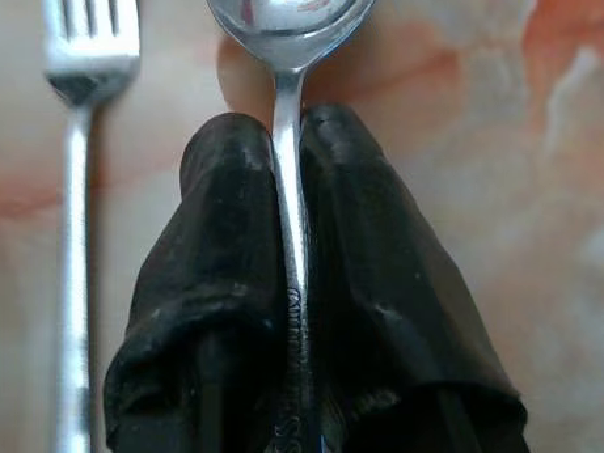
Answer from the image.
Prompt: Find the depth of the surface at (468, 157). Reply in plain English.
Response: The surface at (468, 157) sits 12.0cm from the camera.

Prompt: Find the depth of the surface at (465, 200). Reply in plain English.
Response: The surface at (465, 200) sits 11.6cm from the camera.

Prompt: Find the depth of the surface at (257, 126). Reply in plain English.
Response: The surface at (257, 126) sits 9.3cm from the camera.

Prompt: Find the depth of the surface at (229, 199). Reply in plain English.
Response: The surface at (229, 199) sits 6.7cm from the camera.

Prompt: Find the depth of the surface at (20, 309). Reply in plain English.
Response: The surface at (20, 309) sits 9.9cm from the camera.

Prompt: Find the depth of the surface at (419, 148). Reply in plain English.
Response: The surface at (419, 148) sits 12.0cm from the camera.

